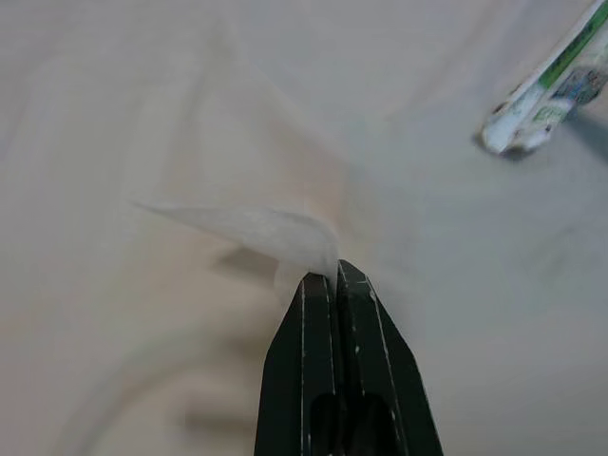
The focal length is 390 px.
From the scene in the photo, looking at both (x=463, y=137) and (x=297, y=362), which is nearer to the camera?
(x=297, y=362)

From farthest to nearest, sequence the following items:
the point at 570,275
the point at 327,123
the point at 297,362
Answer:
the point at 327,123 → the point at 570,275 → the point at 297,362

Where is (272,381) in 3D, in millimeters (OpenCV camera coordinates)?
(-6, 27, 66)

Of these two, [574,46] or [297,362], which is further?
[574,46]

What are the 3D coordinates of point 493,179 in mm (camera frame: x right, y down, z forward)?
(90, -22, 183)

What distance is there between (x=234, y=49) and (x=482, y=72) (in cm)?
17.1

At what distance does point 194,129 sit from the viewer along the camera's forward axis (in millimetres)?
245

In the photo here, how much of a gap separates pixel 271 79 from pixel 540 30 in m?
0.16

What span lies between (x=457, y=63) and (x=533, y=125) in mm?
63

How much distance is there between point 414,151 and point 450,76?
0.06 metres

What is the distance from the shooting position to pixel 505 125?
195 millimetres

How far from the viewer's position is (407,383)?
0.07m

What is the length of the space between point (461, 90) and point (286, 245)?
0.543 ft

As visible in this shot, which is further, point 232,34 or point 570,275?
point 232,34

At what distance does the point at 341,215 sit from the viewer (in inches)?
7.21

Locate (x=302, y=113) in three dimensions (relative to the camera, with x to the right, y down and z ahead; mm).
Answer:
(-2, -67, 229)

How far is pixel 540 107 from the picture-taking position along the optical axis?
192 mm

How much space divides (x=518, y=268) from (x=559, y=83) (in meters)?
0.11

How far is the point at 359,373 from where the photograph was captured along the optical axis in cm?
6.5

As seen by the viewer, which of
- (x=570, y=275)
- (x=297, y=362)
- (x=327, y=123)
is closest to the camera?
(x=297, y=362)

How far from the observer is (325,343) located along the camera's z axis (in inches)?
2.82

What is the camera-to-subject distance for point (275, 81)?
0.25 metres

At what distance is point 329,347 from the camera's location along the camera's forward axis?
0.07 m
